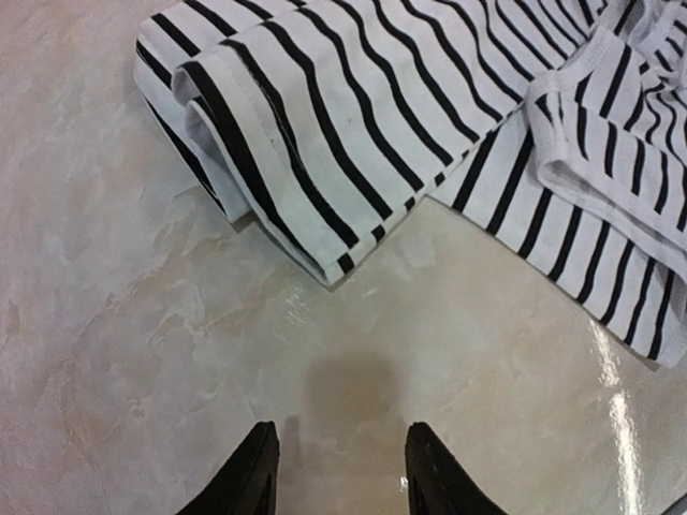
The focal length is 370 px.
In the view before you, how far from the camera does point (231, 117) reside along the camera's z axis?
0.11 m

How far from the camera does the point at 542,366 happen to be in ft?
0.45

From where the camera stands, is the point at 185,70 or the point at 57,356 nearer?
the point at 185,70

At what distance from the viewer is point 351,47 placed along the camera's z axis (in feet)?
0.43

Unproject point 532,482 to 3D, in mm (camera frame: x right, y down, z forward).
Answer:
(87, 104, 127)

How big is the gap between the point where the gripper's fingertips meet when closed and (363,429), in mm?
47

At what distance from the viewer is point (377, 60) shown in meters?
0.14

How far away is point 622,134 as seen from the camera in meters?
0.14

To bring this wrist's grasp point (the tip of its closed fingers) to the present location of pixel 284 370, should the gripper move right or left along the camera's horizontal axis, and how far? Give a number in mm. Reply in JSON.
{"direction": "left", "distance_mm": 23}

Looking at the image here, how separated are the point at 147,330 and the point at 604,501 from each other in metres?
0.24

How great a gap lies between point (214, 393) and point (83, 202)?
0.12 metres

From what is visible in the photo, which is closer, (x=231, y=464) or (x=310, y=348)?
(x=231, y=464)

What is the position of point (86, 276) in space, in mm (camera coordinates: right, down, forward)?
(-124, 12, 149)

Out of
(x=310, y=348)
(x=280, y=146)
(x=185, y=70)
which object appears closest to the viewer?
(x=185, y=70)

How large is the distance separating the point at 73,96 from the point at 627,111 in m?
0.33

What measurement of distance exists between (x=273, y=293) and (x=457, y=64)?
0.13 m

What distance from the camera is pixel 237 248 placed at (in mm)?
150

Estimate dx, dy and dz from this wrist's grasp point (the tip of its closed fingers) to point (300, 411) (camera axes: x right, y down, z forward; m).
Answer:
(-0.017, 0.011, 0.044)

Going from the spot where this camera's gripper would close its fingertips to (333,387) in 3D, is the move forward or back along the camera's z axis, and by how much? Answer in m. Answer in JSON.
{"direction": "forward", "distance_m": 0.046}

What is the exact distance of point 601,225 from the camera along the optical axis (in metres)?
0.15

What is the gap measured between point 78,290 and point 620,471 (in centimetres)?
28.8

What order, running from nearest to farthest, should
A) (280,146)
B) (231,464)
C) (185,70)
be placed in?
(231,464), (185,70), (280,146)

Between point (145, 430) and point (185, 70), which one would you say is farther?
point (145, 430)

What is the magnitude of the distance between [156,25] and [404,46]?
4.67 inches

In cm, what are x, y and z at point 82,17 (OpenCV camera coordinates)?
(-19.2, -17.4, 18.5)

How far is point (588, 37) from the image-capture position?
0.17 m

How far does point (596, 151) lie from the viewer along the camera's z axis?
148 mm
